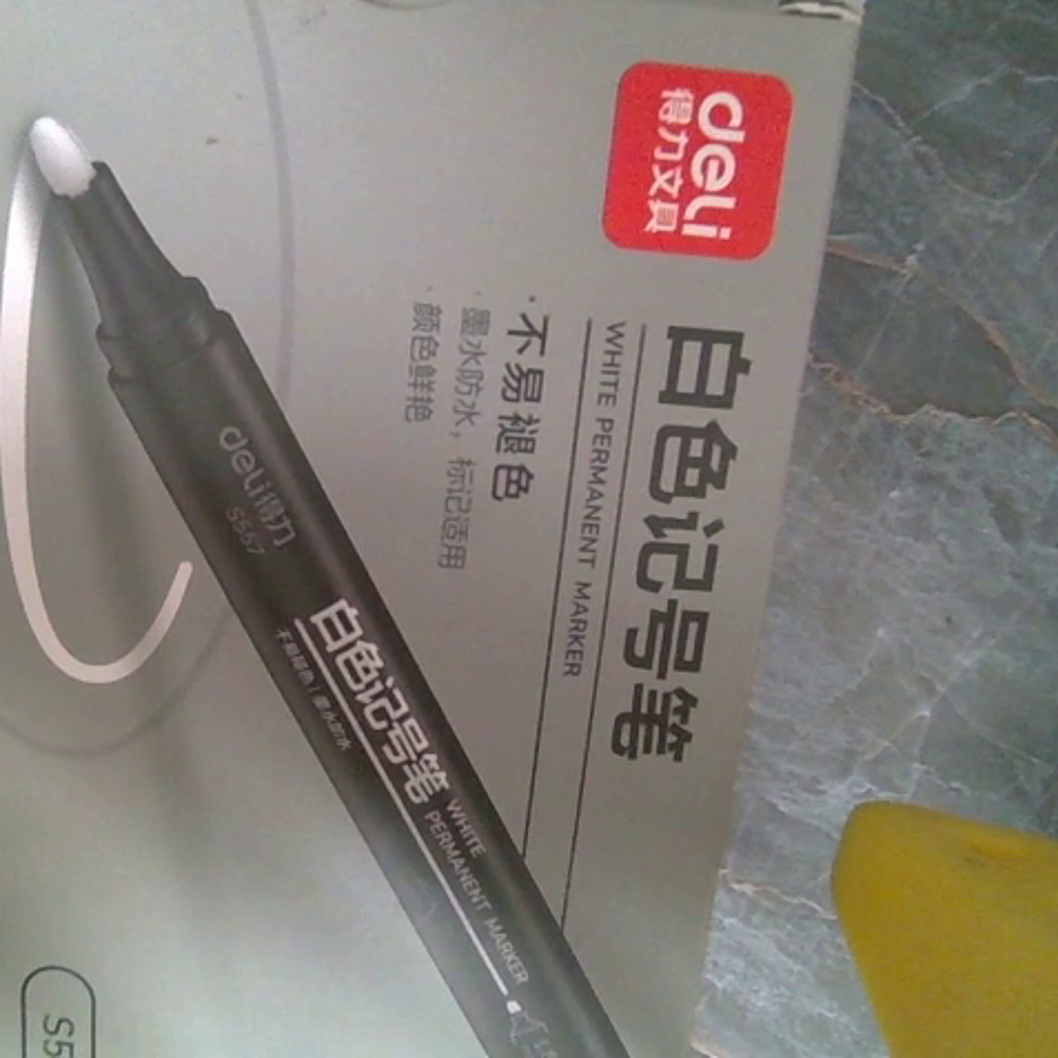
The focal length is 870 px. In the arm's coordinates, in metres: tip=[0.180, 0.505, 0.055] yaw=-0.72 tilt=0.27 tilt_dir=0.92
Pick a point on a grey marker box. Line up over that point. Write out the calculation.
Grey marker box: at (393, 435)
Spot straight below the gripper: (405, 820)
Gap right in the image ~ -0.001 m
Gap up in the image ~ 0.043 m
Image right, in the arm's axes = (cos(yaw), sin(yaw)) = (cos(-0.72), sin(-0.72)) = (0.752, -0.659)
Image up, in the arm's axes = (-sin(yaw), cos(yaw)) = (0.659, 0.752)
Move = gap right * image right + gap up * image up = -0.001 * (0.752, -0.659) + 0.043 * (0.659, 0.752) = (0.028, 0.033) m
Goal = tip + move = (0.180, 0.505) + (0.028, 0.033) = (0.208, 0.538) m
Distance to move = sqrt(0.028**2 + 0.033**2) = 0.043 m
Already lined up (within 0.02 m)? 0.043 >= 0.02, so no
